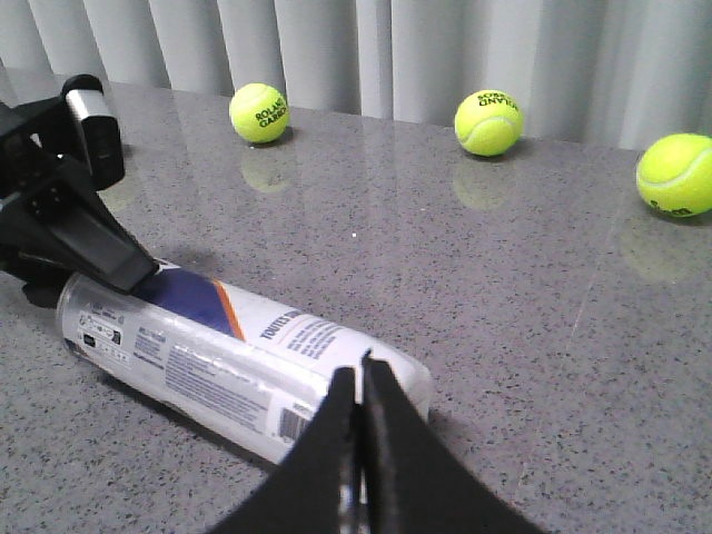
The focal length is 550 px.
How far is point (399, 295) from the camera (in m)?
0.400
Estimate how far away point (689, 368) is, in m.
0.326
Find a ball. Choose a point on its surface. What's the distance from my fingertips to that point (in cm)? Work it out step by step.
Where the fingertips would meet: at (366, 404), depth ≈ 11.7 cm
Ball: at (673, 175), depth ≈ 43.5 cm
Forward = object depth − fingertip depth = 43.5 − 11.7 = 31.8 cm
Right of the fingertips ≈ 25.0 cm
Down from the fingertips ≈ -9.4 cm
Total distance = √(forward² + right² + down²) = √(31.8² + 25.0² + (-9.4)²) = 41.5 cm
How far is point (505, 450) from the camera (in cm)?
28.7
